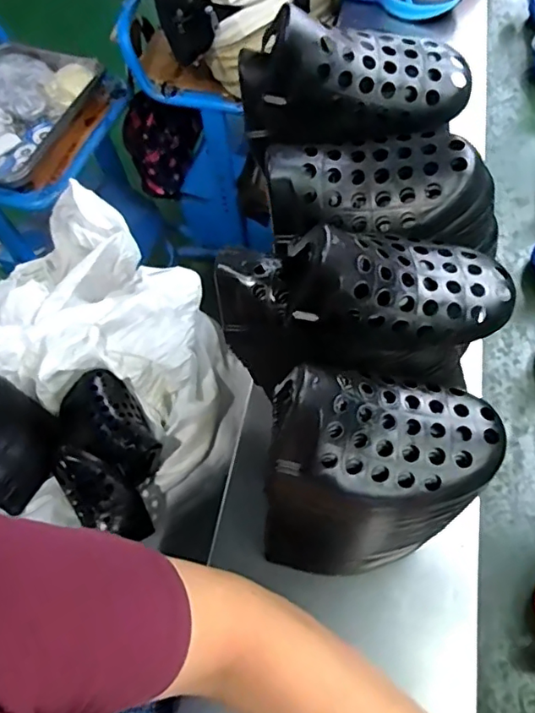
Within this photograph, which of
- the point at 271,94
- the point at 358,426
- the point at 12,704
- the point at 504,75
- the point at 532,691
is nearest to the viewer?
the point at 12,704

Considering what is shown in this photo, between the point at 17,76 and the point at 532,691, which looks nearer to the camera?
the point at 532,691

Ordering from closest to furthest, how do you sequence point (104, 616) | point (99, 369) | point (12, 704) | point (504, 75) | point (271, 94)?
point (12, 704) → point (104, 616) → point (271, 94) → point (99, 369) → point (504, 75)

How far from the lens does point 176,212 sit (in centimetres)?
157.7

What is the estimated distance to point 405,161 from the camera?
1.249 ft

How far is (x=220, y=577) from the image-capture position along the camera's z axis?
0.32m

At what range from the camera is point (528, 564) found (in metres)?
0.49

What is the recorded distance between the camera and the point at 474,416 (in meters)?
0.33

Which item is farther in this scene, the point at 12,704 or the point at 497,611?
the point at 497,611

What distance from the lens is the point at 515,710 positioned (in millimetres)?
443

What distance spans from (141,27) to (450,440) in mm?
1126

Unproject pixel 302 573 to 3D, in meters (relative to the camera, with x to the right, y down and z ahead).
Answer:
(0.032, 0.194, 0.477)

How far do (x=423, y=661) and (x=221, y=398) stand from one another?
44.6cm

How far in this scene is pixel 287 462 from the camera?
0.33 m

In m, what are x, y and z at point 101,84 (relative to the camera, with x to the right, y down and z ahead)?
(-0.345, -0.569, 1.137)

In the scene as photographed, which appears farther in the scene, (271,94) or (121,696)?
(271,94)

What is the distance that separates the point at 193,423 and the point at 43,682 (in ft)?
1.62

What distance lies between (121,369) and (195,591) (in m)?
0.46

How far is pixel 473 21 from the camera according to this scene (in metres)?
0.89

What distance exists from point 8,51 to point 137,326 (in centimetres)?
83.1

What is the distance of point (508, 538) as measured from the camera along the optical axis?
1.644ft

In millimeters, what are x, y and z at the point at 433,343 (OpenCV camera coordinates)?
(107, -8, 343)

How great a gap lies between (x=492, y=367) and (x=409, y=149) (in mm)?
298
